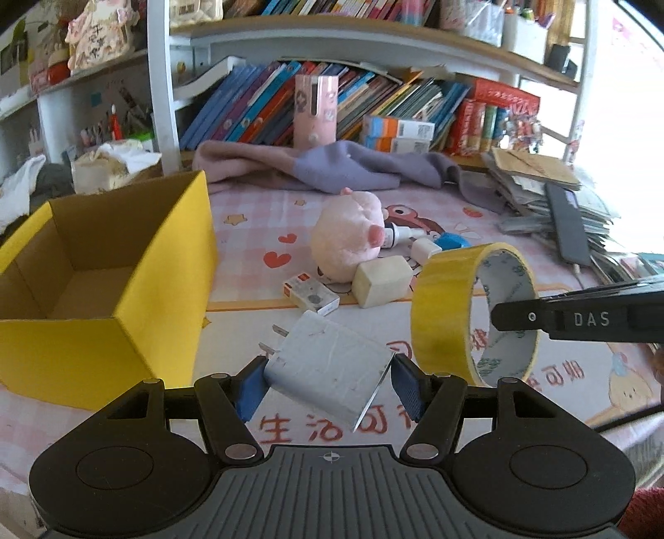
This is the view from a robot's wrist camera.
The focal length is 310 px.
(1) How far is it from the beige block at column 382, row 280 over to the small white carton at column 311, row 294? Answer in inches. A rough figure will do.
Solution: Roughly 3in in a straight line.
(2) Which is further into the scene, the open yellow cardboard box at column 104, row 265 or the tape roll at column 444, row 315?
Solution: Probably the open yellow cardboard box.
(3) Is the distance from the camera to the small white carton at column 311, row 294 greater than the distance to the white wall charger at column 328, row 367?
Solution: yes
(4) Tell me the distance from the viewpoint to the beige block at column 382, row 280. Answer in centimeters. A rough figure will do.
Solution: Its depth is about 29cm.
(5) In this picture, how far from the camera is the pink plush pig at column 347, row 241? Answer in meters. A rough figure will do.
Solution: It's about 0.29m away.
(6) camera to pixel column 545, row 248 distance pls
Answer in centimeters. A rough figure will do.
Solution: Roughly 44cm.
